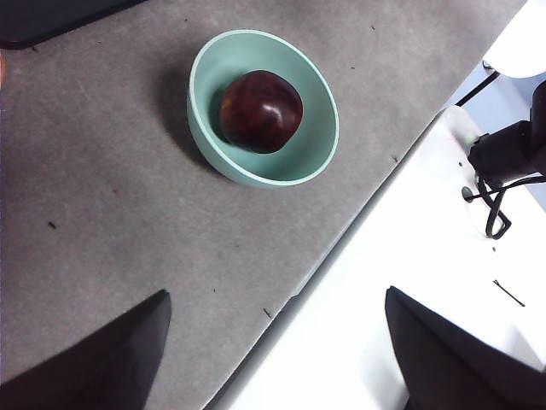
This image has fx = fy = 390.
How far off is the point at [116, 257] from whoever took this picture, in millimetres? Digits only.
256

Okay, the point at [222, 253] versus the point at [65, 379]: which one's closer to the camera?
point at [65, 379]

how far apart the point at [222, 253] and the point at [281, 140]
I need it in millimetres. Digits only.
96

